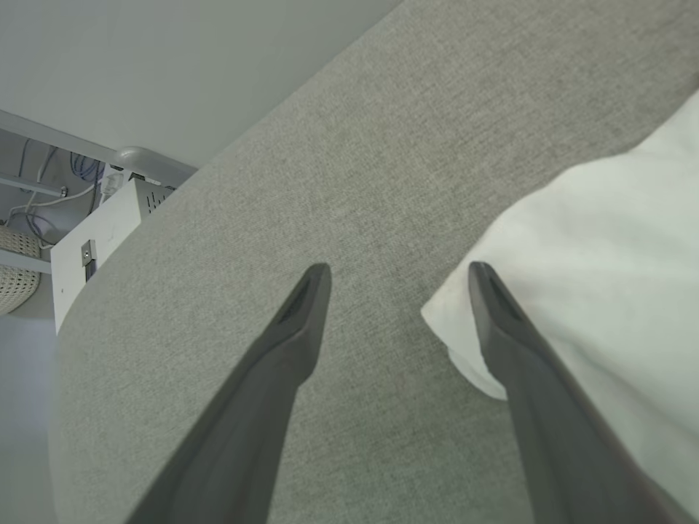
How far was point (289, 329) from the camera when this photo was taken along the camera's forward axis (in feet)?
0.271

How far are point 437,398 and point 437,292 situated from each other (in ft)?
0.114

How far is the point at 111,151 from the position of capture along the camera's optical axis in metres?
0.459

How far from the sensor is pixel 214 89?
0.415 m

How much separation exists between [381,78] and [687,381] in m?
0.155

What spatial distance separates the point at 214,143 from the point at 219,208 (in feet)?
1.135

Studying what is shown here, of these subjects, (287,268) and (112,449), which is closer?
(287,268)

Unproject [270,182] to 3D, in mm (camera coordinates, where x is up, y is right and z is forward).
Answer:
(40, -39, 179)

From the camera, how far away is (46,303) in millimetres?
1033

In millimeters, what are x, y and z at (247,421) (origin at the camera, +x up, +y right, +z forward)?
(-28, -18, 65)

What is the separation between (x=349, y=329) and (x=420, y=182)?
0.205 ft

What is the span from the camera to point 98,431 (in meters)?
0.216

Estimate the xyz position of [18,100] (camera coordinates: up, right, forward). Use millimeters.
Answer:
(160, -327, 360)

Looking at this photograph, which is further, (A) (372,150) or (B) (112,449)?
(B) (112,449)

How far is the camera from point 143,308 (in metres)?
0.212

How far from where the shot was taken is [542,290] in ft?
0.328

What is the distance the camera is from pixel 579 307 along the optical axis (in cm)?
9.4

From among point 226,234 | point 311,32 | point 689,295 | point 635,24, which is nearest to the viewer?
point 689,295

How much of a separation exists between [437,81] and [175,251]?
16.5 cm

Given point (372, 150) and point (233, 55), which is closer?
point (372, 150)

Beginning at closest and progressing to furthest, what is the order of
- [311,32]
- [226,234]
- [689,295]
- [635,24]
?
[689,295] → [635,24] → [226,234] → [311,32]

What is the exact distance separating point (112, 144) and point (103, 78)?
103 millimetres

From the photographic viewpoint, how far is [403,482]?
0.117m
